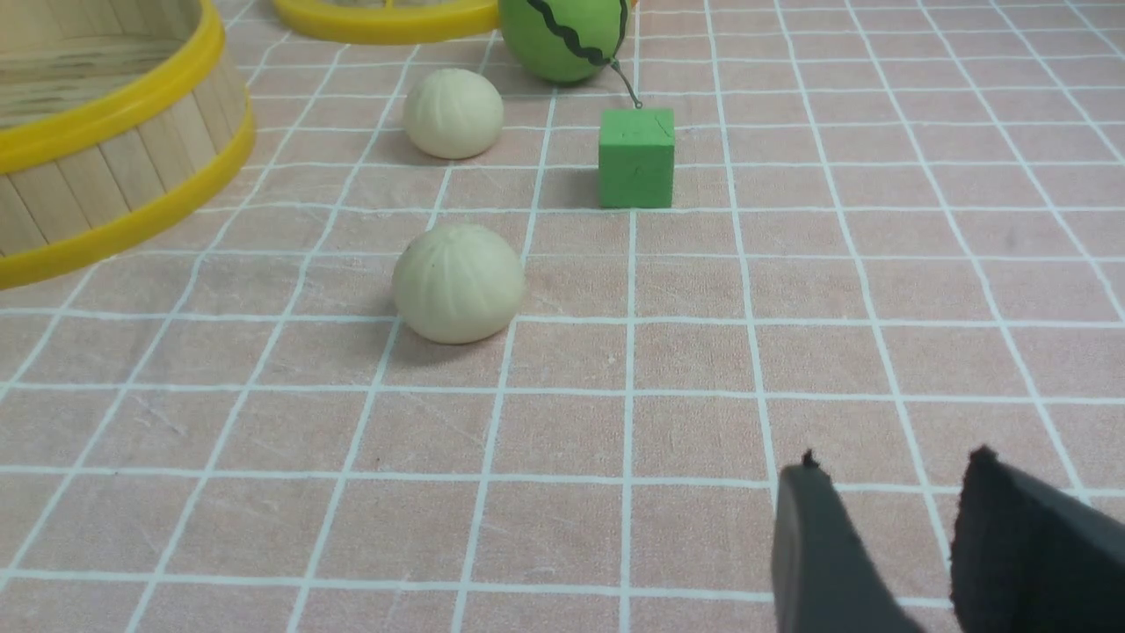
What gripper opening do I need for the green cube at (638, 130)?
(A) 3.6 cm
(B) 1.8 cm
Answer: (A) 3.6 cm
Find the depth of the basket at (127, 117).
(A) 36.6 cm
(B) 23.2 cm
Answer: (A) 36.6 cm
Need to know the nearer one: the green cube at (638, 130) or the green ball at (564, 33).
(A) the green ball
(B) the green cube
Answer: (B) the green cube
